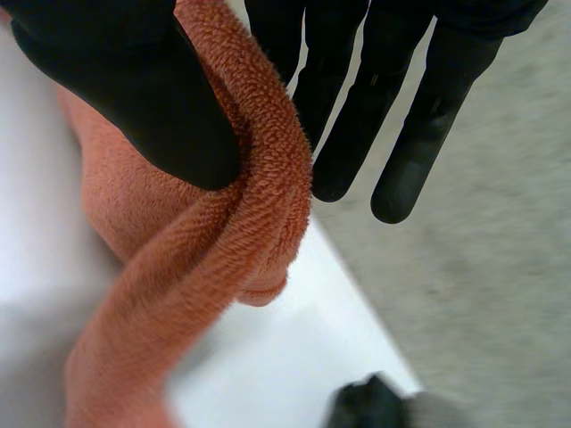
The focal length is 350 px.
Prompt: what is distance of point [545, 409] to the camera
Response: 20.3 in

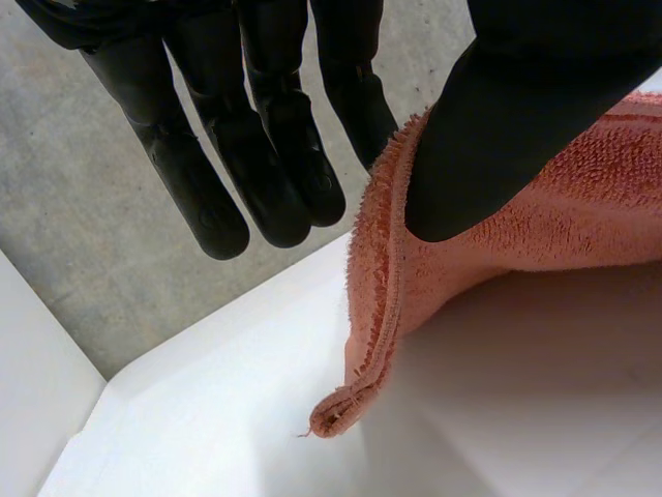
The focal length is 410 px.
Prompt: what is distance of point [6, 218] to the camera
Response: 21.7 in

